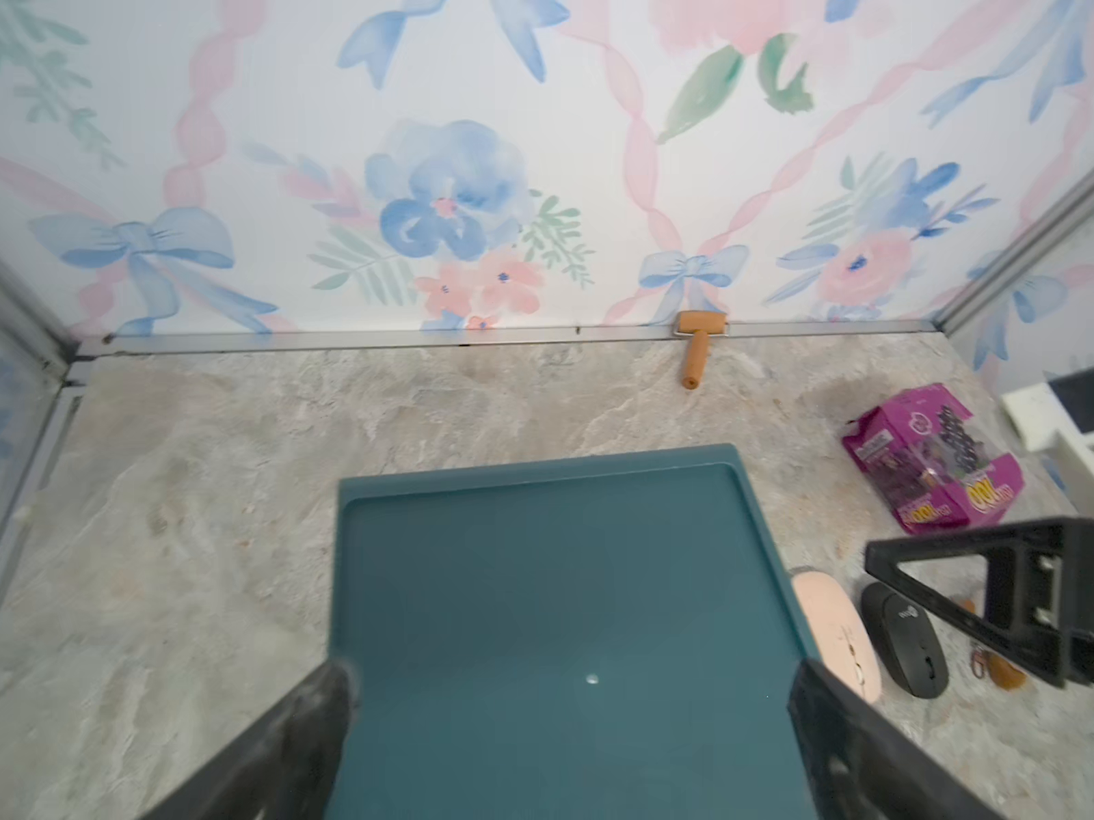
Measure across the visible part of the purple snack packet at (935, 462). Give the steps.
True size ≈ 13.6 cm
Edges: (885, 500), (980, 430)
Size in the image = √((980 − 885)² + (500 − 430)²) = 118 px
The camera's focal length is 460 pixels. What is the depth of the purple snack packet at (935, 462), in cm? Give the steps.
Distance from the camera = focal length × true size ÷ size in the image = 460 × 13.6 ÷ 118 = 53.0 cm
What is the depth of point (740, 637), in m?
0.200
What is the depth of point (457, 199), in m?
0.442
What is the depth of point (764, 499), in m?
0.501
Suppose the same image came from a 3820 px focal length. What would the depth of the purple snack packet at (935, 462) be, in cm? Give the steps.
Distance from the camera = focal length × true size ÷ size in the image = 3820 × 13.6 ÷ 118 = 440.3 cm
